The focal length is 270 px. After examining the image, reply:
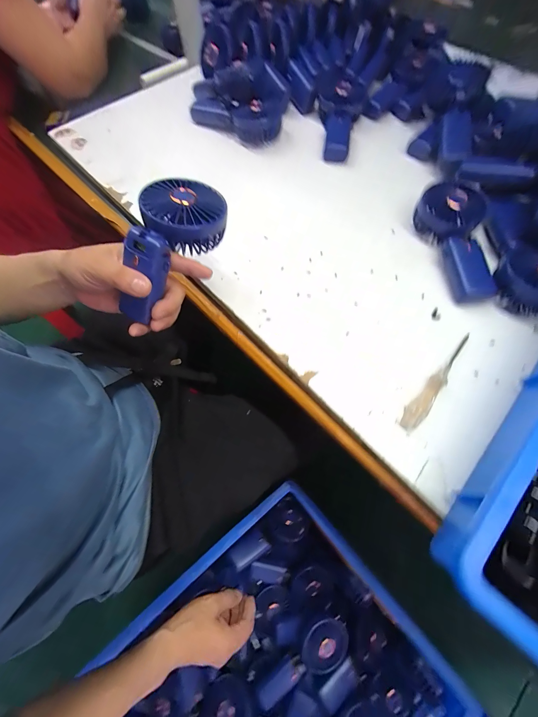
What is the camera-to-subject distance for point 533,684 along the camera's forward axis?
31.42 inches

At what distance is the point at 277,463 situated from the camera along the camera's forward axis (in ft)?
1.45

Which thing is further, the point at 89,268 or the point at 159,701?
the point at 159,701

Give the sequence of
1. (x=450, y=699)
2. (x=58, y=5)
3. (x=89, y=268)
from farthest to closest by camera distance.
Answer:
(x=58, y=5) > (x=450, y=699) > (x=89, y=268)

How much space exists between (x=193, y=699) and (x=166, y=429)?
519 millimetres

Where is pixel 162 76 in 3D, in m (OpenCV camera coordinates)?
(-0.247, -0.652, 0.634)

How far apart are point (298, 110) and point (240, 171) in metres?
0.16

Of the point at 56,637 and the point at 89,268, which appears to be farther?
the point at 56,637

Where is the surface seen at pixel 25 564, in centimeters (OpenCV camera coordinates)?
(-19.6, 16.6, 22.1)

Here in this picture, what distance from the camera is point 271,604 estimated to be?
0.59m

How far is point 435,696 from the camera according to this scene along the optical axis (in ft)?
1.59

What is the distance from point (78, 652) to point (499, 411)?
0.76 meters

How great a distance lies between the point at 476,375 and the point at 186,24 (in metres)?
0.88

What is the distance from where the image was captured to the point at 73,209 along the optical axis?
73.4 centimetres

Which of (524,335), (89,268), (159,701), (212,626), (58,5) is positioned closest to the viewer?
(89,268)

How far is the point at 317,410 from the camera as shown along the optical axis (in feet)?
1.06

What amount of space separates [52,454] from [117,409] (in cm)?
11.3

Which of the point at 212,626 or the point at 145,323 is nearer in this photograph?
the point at 145,323

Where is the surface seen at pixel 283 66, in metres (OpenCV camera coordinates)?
(0.029, -0.574, 0.538)

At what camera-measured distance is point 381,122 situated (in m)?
0.53

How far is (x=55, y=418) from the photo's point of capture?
11.08 inches

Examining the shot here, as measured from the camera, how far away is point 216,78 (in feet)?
1.59

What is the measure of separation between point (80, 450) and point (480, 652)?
1.35m
